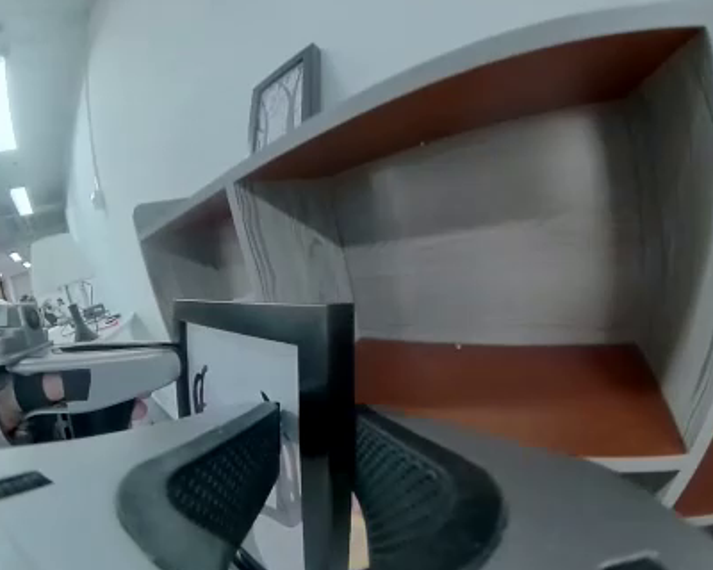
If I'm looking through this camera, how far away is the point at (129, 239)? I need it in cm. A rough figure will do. Approximately 80 centimeters.
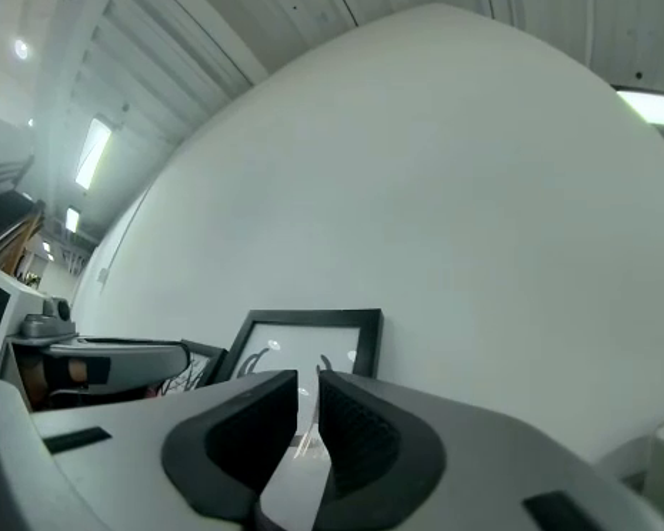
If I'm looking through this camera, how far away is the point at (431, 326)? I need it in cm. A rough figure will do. Approximately 16 centimeters.
